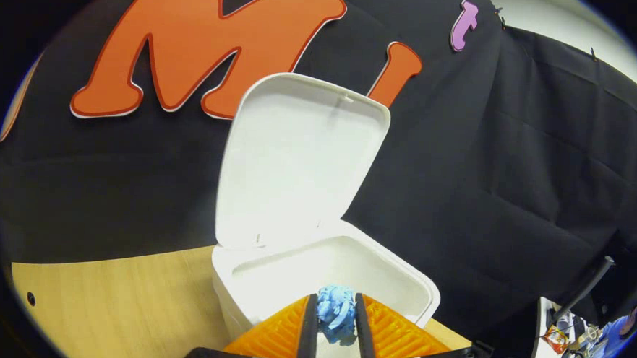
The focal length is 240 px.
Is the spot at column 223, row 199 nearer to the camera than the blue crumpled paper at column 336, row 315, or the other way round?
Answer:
Pretty sure it's the blue crumpled paper at column 336, row 315.
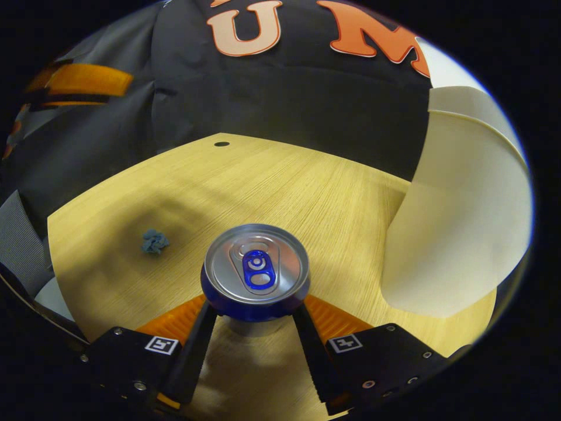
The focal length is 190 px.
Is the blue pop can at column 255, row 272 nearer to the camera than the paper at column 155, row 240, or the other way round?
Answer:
Pretty sure it's the blue pop can.
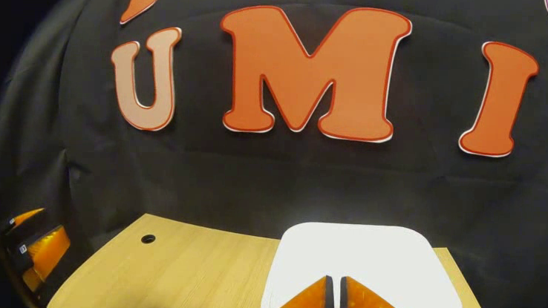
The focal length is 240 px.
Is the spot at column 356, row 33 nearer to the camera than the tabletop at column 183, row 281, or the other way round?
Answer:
Pretty sure it's the spot at column 356, row 33.
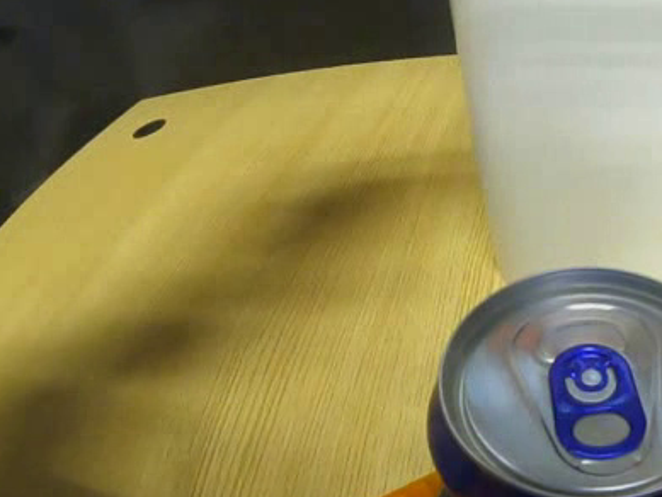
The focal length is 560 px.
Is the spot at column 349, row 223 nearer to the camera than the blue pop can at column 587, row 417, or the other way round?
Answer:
Pretty sure it's the blue pop can at column 587, row 417.
